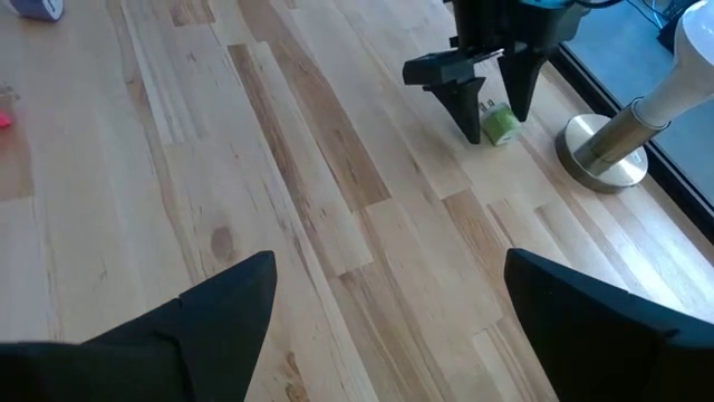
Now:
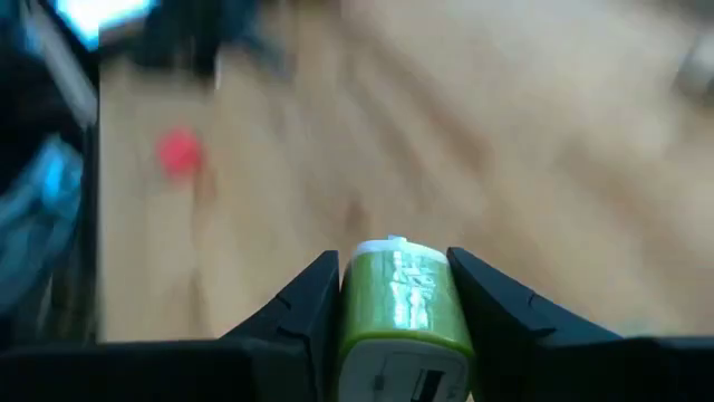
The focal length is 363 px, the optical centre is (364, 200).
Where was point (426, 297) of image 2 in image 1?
moved
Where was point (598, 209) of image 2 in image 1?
[469, 272]
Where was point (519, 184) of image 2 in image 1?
[403, 234]
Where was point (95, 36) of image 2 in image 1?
out of view
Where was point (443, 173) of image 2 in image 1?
[330, 207]
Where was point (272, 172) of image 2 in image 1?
[119, 165]
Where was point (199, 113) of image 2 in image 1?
[16, 52]
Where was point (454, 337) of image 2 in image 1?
moved
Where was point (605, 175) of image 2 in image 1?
[480, 238]
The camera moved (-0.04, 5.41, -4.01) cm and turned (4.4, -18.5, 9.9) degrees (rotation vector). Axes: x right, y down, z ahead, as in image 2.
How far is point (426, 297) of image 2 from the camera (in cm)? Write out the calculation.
In image 1: it moved, so can't triangulate
Depth by eye ~ 7.8 cm
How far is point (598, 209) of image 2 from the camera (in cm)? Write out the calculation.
In image 1: (469, 272)
Lens distortion: small
Without the rotation = (469, 272) rotated by (-4.4, 18.5, -9.9) degrees = (635, 282)
Shift in y = 282 - 209 = 73 px
Pixels from centre = 282 - 200 = 82 px
Depth = (focal length * move down - pixels from centre * move ahead) / shift = (363 * 5.41 - 82 * (-4.01)) / 73 = (1963.83 - (-328.82)) / 73 = 2292.65 / 73 = 31.4 cm
